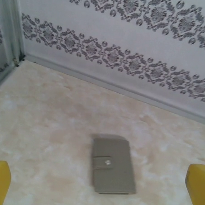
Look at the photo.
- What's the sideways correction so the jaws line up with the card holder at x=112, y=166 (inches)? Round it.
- Right by 1 in.
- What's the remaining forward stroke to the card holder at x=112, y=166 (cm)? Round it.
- 18 cm.
